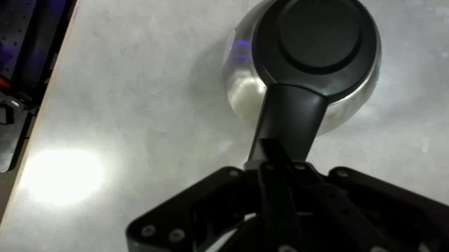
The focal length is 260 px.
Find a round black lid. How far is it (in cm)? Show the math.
Position in the image: (315, 41)
Endpoints: (253, 51), (376, 51)
Span in the image = 376 - 253 = 123 px
Real span ≈ 8.3 cm
Distance from the camera = focal length · real span / span in the image = 260 · 8.3 / 123 = 17.5 cm
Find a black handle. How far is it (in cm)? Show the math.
Position in the image: (295, 106)
Endpoints: (259, 119), (316, 135)
Span in the image = √((316 - 259)² + (135 - 119)²) = 59 px
Real span ≈ 4.1 cm
Distance from the camera = focal length · real span / span in the image = 260 · 4.1 / 59 = 18.1 cm
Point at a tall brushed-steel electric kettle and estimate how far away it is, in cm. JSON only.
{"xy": [301, 62], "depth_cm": 17.6}
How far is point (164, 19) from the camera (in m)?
0.406
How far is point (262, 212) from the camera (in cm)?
8.8
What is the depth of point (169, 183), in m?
0.430
